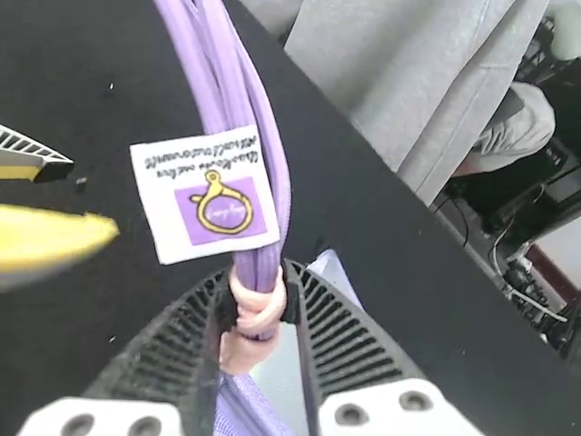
What's farther from the viewpoint: the point at column 427, row 341 or the point at column 196, row 167?
the point at column 427, row 341
What's the range from the camera to the point at column 47, row 74?
around 14.9 inches
Compute the depth difference, the point at column 548, row 282 minus the point at column 62, row 20.
around 47.2 inches
How far back from the lens is the point at column 310, row 393?
around 3.4 inches
Distance of the point at column 484, row 384 from the lens?
around 15.3 inches
